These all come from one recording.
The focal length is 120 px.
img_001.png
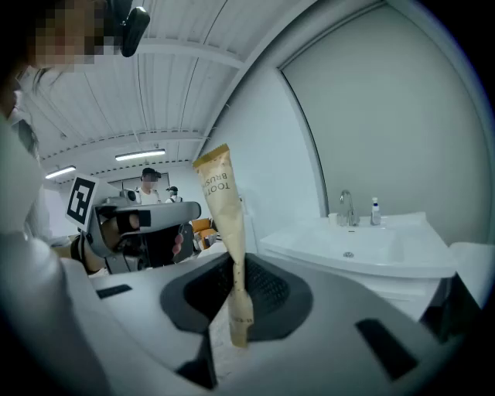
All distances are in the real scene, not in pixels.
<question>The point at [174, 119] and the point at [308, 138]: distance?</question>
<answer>My estimate is 7.6 feet.</answer>
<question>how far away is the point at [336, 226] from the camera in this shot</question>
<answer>Depth: 2.2 feet.</answer>
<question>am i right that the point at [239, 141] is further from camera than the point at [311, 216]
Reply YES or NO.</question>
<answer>YES</answer>
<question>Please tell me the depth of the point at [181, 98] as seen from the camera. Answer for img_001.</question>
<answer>It's roughly 4.5 feet from the lens.</answer>
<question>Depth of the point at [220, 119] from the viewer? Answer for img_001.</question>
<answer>I'd say 6.6 feet.</answer>
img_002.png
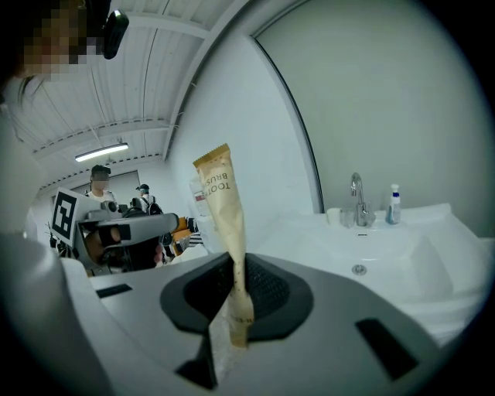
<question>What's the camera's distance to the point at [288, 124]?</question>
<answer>Somewhere near 2.0 feet.</answer>
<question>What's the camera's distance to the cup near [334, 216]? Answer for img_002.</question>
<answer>Somewhere near 1.6 feet.</answer>
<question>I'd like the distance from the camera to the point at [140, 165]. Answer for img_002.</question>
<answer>It's roughly 9.0 feet from the lens.</answer>
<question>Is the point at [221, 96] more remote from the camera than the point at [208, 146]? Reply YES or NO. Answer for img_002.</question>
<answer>NO</answer>
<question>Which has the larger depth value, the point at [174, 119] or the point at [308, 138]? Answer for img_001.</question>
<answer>The point at [174, 119] is the more distant one.</answer>
